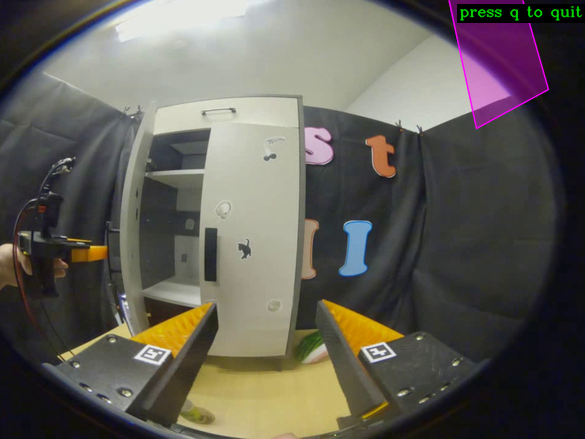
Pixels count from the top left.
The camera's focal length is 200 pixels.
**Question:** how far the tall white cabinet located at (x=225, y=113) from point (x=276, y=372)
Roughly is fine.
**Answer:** 1046 millimetres

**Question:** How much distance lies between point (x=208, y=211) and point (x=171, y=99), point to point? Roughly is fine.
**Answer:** 2364 millimetres

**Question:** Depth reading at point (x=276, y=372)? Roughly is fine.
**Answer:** 513 millimetres

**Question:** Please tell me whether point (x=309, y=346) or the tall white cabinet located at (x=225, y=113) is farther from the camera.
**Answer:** point (x=309, y=346)

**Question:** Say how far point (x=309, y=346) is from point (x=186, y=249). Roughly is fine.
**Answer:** 684 millimetres

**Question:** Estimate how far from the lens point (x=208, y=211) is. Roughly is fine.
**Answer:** 431 millimetres

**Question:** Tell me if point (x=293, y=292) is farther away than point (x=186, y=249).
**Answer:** no

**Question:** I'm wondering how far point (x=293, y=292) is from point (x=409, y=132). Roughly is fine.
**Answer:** 1260 millimetres

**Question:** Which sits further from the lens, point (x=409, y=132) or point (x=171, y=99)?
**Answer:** point (x=171, y=99)

